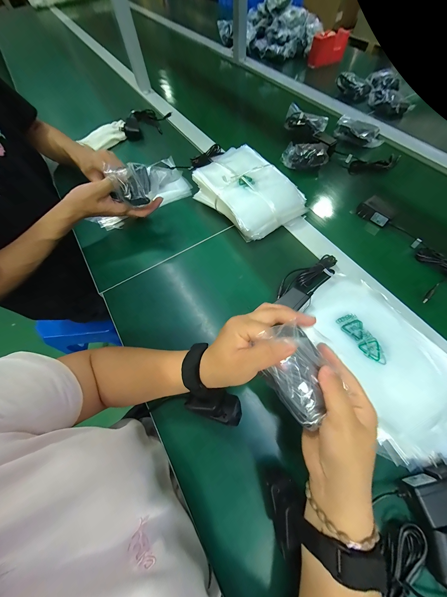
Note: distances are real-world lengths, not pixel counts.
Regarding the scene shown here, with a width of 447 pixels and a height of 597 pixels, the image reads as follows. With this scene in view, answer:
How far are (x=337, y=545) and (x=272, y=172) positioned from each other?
1.839 feet

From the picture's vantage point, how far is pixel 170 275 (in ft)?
1.379

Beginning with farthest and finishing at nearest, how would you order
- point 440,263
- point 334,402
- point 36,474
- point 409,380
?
point 440,263 → point 409,380 → point 334,402 → point 36,474

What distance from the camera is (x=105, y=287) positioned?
41.2 cm

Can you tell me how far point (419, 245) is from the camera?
423 millimetres

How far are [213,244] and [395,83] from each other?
860mm

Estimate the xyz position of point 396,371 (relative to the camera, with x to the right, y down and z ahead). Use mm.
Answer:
(241, 101, 290)

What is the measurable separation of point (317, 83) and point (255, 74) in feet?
0.988

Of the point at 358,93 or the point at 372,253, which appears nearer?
the point at 372,253

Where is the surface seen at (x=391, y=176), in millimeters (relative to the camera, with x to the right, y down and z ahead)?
(805, -584, 996)

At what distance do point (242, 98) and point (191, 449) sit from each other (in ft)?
4.999

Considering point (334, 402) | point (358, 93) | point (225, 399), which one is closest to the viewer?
point (334, 402)

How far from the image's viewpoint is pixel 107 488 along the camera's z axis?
0.170 meters

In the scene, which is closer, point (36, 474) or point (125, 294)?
point (36, 474)

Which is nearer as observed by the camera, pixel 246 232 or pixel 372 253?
pixel 246 232

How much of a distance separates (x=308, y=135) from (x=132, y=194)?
57.6cm

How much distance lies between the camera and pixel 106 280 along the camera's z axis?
1.372 ft

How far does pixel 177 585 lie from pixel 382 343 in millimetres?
347

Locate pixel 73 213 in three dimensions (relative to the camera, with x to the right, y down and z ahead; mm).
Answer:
(-278, -157, 387)

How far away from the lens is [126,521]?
0.168m

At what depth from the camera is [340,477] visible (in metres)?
0.178

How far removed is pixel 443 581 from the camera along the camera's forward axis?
8.26 inches

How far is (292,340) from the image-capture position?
0.194 meters
